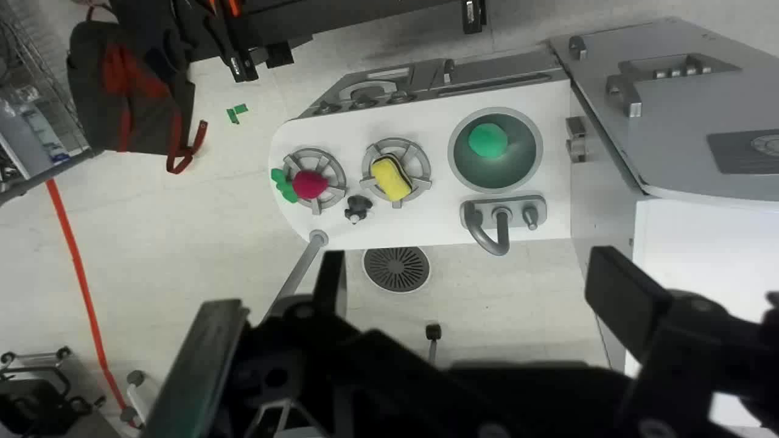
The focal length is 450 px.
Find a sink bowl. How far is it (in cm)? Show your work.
Pixel: (493, 175)
Edges: (448, 150), (542, 150)
Apparent span = 542 − 448 = 94 px
Physical span ≈ 16.3 cm
Distance from the camera = focal length × physical span ÷ apparent span = 450 × 16.3 ÷ 94 = 78.0 cm
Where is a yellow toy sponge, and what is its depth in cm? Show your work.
Pixel: (393, 181)
Edges: (378, 157), (403, 197)
Apparent span = √((403 − 378)² + (197 − 157)²) = 47 px
Physical span ≈ 8.5 cm
Distance from the camera = focal length × physical span ÷ apparent span = 450 × 8.5 ÷ 47 = 81.4 cm
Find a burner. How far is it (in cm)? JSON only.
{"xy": [406, 151], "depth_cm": 82.9}
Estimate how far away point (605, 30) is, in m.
1.009
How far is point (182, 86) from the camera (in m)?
1.321
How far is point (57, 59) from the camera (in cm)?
132.9
